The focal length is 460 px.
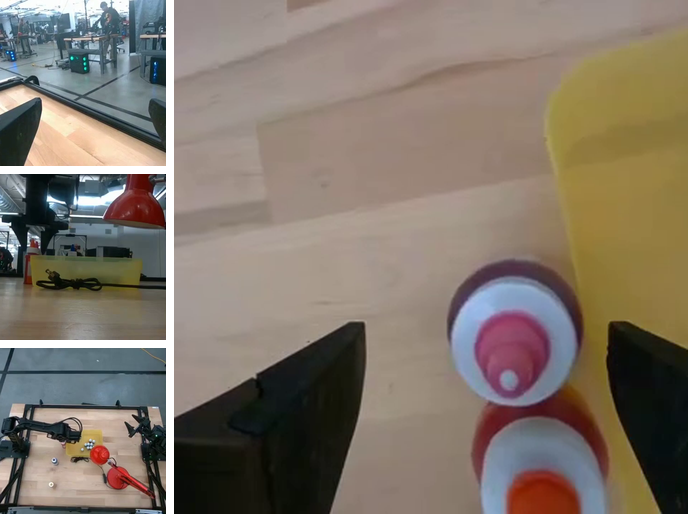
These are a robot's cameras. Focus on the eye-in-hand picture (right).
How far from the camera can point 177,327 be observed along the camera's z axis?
0.723 ft

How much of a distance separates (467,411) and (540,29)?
0.163 metres

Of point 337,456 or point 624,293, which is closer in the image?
point 337,456

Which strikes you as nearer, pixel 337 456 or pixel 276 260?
pixel 337 456

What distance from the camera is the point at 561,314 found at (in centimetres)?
10.4

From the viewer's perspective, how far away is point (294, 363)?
79mm

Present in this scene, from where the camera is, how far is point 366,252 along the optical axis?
0.204 meters

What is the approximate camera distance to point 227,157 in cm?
21.3

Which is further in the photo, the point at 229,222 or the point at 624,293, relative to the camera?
the point at 229,222

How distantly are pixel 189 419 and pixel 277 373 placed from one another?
0.63 inches

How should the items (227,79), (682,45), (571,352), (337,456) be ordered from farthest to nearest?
(227,79)
(682,45)
(571,352)
(337,456)

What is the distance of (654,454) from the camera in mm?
74

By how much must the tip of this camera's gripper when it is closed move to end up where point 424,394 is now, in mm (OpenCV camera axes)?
(-12, 40, 93)

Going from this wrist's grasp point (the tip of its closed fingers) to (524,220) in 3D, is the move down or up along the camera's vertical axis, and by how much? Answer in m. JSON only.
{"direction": "up", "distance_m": 0.035}

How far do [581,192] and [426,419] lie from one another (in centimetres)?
11.7

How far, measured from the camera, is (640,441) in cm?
7.9

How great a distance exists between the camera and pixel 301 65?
206mm

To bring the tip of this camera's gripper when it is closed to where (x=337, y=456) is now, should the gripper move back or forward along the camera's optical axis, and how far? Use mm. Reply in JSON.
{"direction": "back", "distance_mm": 26}

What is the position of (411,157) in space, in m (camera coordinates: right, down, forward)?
(-0.008, -0.043, 0.200)

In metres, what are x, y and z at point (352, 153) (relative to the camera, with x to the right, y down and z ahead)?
(-0.035, -0.046, 0.204)

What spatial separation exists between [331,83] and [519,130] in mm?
85

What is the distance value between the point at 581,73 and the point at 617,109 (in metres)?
0.020

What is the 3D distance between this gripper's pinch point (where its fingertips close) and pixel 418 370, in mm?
98

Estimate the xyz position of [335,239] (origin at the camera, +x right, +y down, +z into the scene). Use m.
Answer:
(-0.042, -0.008, 0.206)

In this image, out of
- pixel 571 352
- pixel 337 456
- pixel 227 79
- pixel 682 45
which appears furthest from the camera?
pixel 227 79

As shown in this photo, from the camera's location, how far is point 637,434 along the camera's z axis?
8.0 centimetres

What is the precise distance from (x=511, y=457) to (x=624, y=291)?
0.110 m
